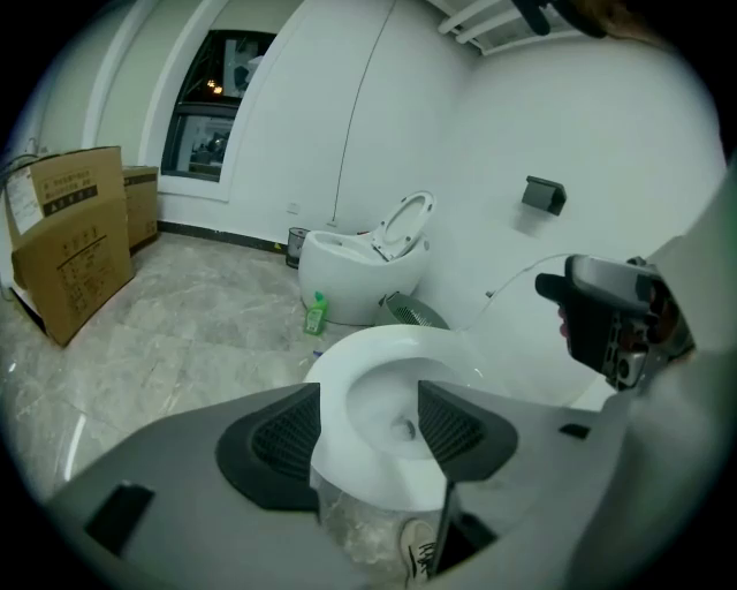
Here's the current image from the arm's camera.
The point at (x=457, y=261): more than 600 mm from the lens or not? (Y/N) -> Y
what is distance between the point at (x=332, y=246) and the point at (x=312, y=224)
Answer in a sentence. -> As the crow flies, the point at (x=332, y=246) to the point at (x=312, y=224) is 528 mm.
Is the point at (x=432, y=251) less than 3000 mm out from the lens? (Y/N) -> Y
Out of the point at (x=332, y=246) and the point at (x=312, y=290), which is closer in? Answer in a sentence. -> The point at (x=332, y=246) and the point at (x=312, y=290) differ in depth, and the closer of them is the point at (x=312, y=290).
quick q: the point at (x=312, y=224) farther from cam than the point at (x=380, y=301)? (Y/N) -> Y
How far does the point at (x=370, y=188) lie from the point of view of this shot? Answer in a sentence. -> From where the picture was taken, the point at (x=370, y=188) is about 1294 mm away.
